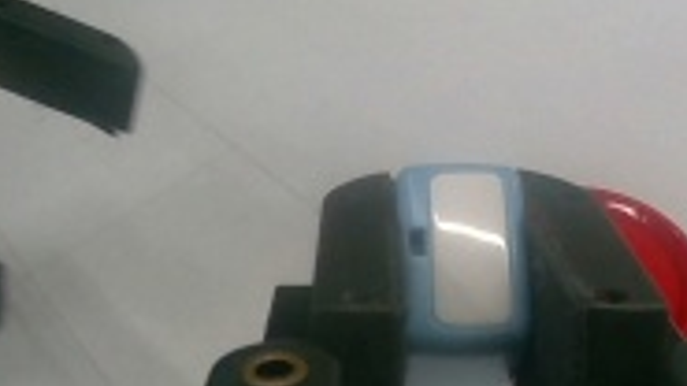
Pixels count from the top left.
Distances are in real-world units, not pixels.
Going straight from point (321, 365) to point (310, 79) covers 29.5 cm.
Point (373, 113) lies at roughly 32.9 cm from the camera.
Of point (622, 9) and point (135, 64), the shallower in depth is point (135, 64).
